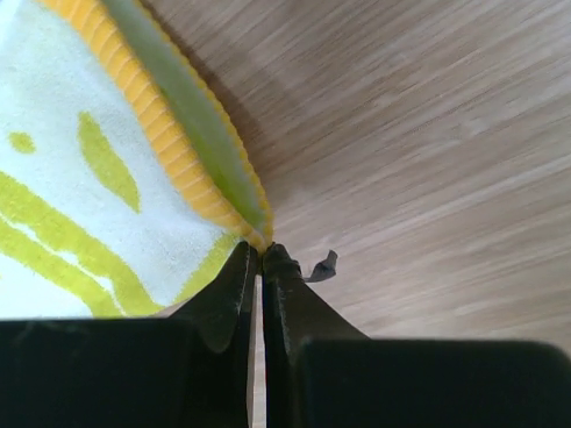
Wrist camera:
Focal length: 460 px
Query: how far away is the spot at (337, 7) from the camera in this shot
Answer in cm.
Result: 12.6 centimetres
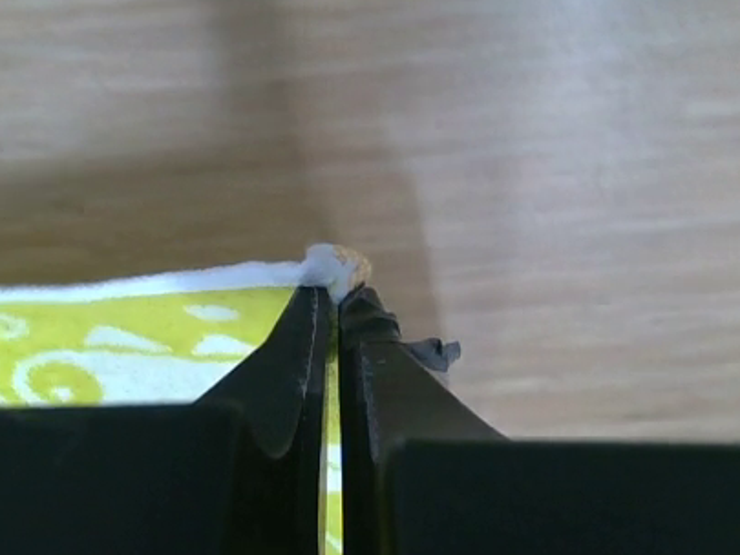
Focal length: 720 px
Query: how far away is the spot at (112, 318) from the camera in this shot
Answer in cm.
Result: 20.9 centimetres
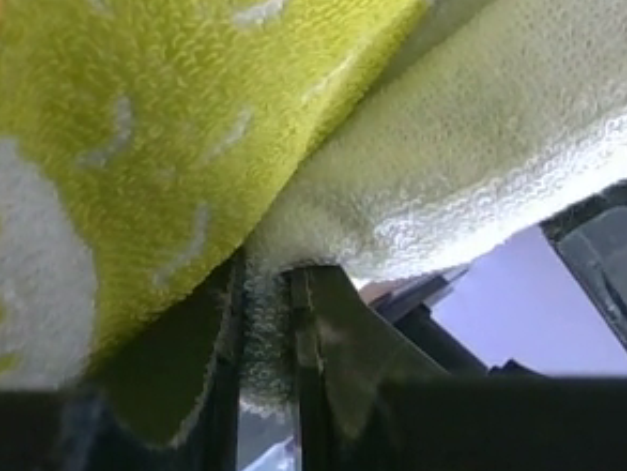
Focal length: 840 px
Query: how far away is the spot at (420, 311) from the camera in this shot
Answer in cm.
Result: 56.5 centimetres
